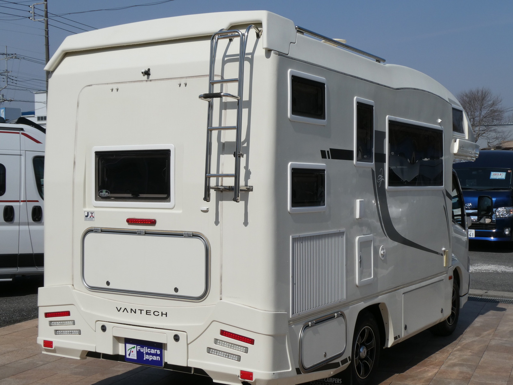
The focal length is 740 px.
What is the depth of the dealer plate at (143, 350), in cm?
502.7
